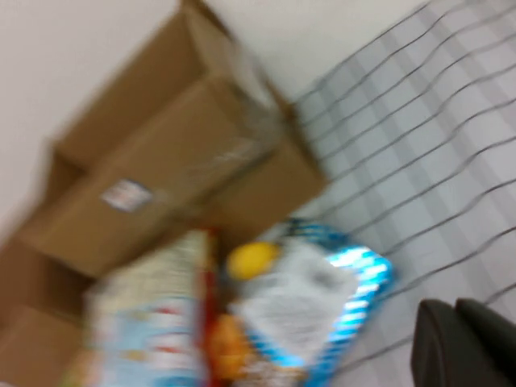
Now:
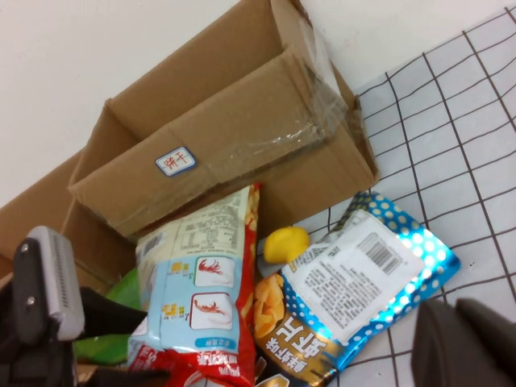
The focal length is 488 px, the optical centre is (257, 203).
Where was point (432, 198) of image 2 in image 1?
[378, 197]
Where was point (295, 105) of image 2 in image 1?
[230, 124]
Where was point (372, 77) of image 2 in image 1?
[308, 83]
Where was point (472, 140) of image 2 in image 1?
[404, 136]
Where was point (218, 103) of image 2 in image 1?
[153, 133]
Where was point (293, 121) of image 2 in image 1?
[231, 140]
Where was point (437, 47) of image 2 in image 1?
[362, 48]
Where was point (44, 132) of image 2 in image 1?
out of view
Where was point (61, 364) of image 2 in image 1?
moved
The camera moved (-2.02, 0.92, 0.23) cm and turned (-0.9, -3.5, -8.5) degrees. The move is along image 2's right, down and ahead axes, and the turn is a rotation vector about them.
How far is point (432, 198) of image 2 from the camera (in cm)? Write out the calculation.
Match in image 1: (378, 197)
Lens distortion: small
With the camera's turn undone = (378, 197) rotated by (0.9, 3.5, 8.5) degrees = (410, 210)
Disparity in x = 410 − 432 = -22 px
Pixels from centre = 410 − 257 = 153 px
Depth = (focal length × move right − pixels from centre × move ahead) ÷ disparity = (488 × (-2.02) − 153 × 0.23) ÷ (-22) = (-985.76 − 35.19) ÷ (-22) = -1020.95 ÷ (-22) = 46.4 cm
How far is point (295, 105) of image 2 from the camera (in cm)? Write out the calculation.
Match in image 1: (230, 124)
Lens distortion: small
With the camera's turn undone = (230, 124) rotated by (0.9, 3.5, 8.5) degrees = (272, 115)
Disparity in x = 272 − 295 = -23 px
Pixels from centre = 272 − 257 = 15 px
Depth = (focal length × move right − pixels from centre × move ahead) ÷ disparity = (488 × (-2.02) − 15 × 0.23) ÷ (-23) = (-985.76 − 3.45) ÷ (-23) = -989.21 ÷ (-23) = 43.0 cm
